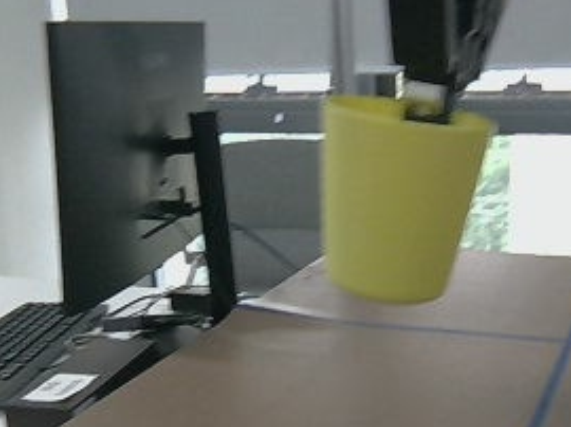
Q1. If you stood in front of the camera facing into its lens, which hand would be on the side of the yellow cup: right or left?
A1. left

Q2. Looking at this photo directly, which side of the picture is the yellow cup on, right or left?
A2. right

